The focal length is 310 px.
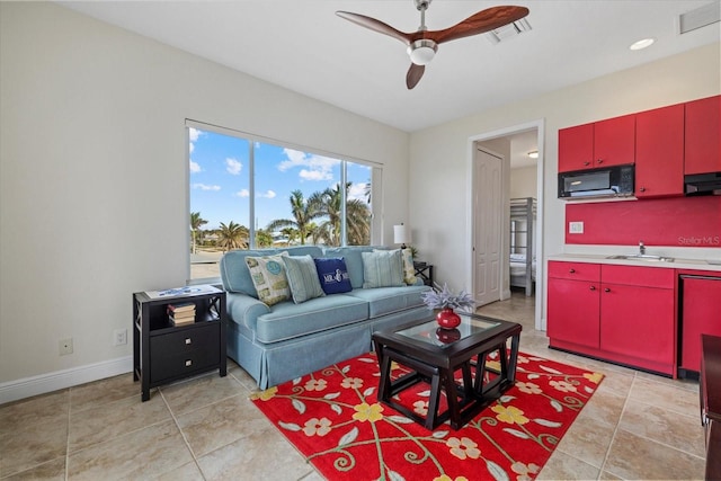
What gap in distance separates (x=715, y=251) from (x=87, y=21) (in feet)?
17.7

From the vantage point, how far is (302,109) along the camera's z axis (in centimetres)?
369

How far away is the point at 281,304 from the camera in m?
2.62

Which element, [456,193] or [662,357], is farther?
[456,193]

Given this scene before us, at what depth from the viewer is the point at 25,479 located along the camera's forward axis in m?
1.43

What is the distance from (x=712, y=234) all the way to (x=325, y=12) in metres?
3.67

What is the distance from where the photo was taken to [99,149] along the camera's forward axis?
2.41 meters

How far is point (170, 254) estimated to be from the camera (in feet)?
9.04

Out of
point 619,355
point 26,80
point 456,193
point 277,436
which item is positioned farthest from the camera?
point 456,193

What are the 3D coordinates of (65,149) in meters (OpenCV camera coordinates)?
(-2.18, -0.67, 2.28)

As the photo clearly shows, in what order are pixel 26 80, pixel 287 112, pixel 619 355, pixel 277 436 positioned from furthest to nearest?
1. pixel 287 112
2. pixel 619 355
3. pixel 26 80
4. pixel 277 436

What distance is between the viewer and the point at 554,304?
2988mm

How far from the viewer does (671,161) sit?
2.58m

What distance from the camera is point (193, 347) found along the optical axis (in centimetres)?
231

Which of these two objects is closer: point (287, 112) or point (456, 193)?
point (287, 112)

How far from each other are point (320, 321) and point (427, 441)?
1175 mm

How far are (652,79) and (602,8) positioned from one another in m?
1.29

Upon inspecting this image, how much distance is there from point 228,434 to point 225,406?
321 millimetres

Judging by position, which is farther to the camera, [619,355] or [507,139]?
[507,139]

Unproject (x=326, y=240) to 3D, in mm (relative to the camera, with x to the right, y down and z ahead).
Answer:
(-461, 0, 4145)

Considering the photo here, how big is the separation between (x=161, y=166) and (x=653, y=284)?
4.21 m

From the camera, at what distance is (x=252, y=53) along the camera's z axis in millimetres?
2816

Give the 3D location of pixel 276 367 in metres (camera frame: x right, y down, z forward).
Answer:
(-0.62, 0.94, 2.27)
